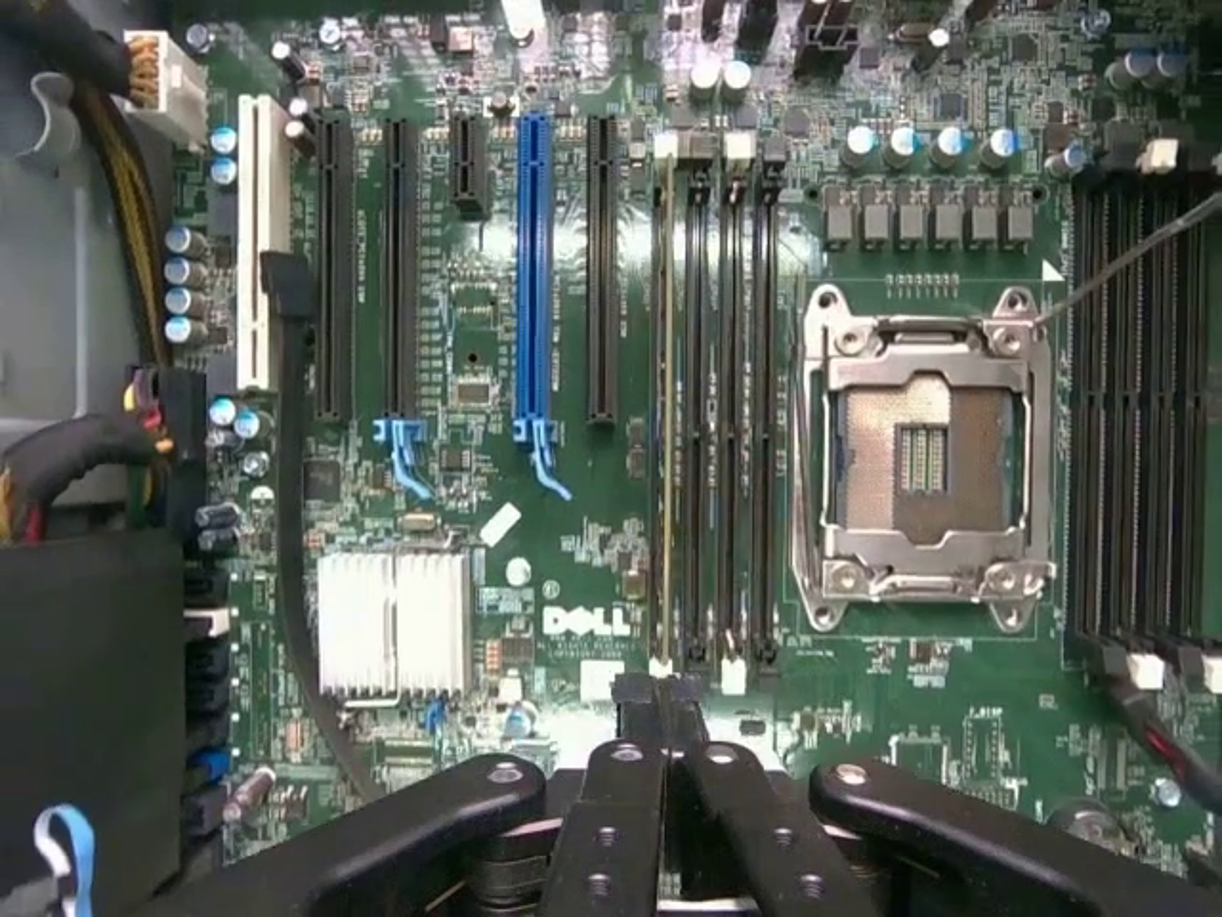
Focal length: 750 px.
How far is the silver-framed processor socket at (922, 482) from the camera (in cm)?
22.0
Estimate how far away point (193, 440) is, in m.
0.22
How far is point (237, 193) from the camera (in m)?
0.23
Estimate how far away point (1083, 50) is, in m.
0.22
